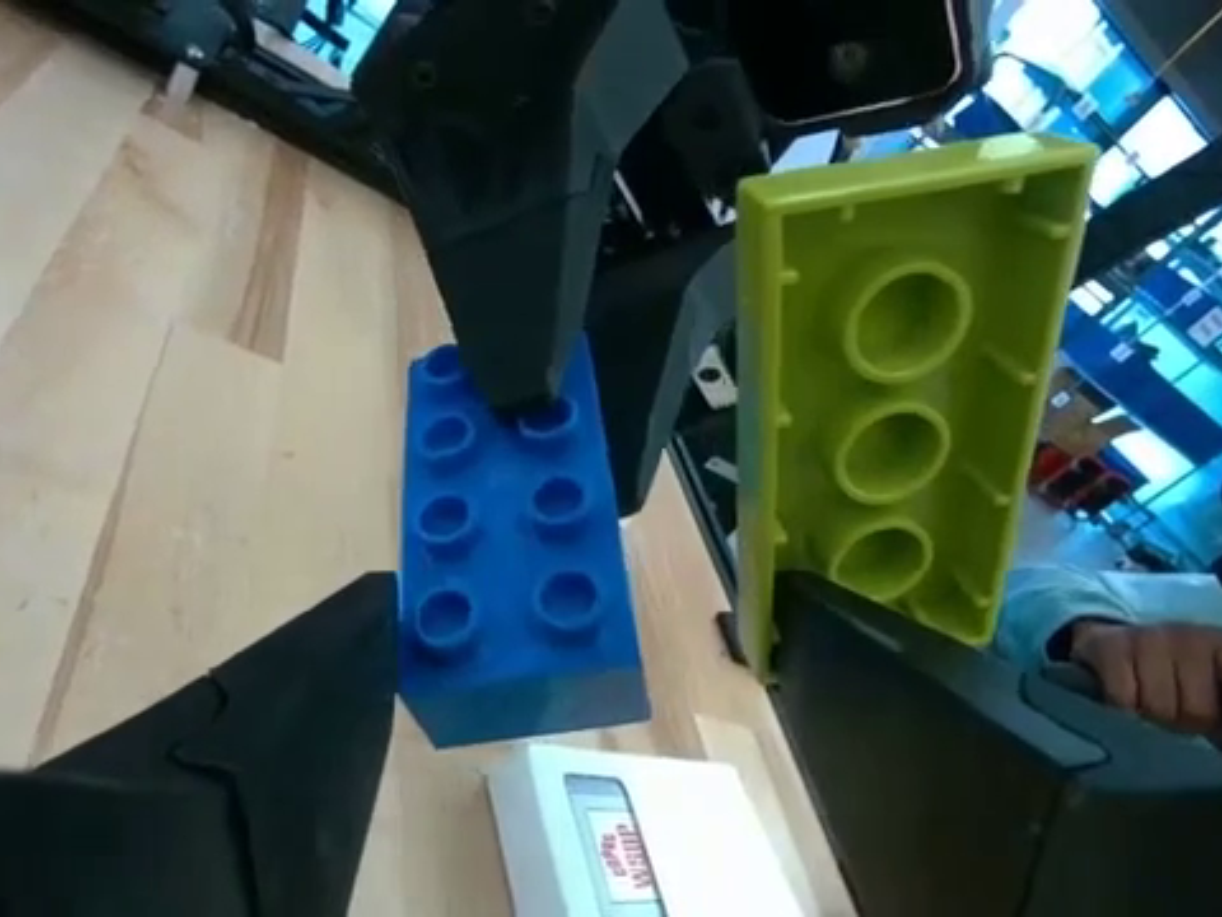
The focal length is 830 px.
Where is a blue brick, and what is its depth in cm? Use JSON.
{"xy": [523, 666], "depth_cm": 10.1}
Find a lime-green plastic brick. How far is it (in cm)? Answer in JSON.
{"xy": [907, 250], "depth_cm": 9.1}
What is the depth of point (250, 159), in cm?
43.8
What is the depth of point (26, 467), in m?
0.23
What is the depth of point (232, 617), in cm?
23.1
